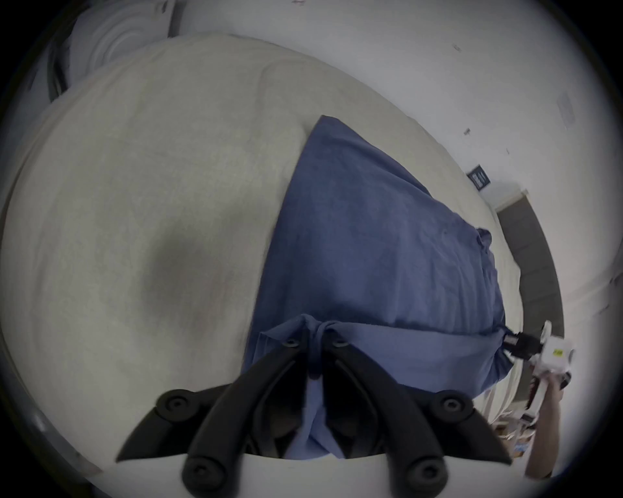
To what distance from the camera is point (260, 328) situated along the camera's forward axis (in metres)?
0.11

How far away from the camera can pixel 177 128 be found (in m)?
0.13

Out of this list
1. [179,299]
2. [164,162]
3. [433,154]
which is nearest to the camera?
[179,299]

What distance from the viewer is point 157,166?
0.376ft

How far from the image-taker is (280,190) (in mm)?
157

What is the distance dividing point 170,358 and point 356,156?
0.27 metres

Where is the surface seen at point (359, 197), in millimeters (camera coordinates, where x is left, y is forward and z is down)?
(-51, 190, -56)

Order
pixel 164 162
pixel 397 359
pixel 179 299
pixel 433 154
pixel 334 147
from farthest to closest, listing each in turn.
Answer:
pixel 433 154 → pixel 334 147 → pixel 397 359 → pixel 164 162 → pixel 179 299

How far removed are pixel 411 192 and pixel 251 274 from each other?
24.9cm

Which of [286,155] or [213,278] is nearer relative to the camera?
[213,278]

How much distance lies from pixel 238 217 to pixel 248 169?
0.169ft

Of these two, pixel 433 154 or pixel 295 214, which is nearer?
pixel 295 214

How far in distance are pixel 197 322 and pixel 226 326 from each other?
0.065 feet

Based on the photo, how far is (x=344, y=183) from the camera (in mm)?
188

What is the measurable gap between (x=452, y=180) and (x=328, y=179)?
54.7 cm

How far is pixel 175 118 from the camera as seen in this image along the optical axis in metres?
0.14

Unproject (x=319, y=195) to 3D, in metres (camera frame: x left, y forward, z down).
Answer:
(-0.007, 0.170, -0.051)

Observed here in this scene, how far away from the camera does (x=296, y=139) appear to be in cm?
19.0

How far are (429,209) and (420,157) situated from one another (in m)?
0.22

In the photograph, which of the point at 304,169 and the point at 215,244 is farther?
the point at 304,169

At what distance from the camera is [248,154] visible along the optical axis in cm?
15.6

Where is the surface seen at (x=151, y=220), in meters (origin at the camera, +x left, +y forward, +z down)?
(0.120, 0.103, -0.022)

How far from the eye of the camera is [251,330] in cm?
11.2
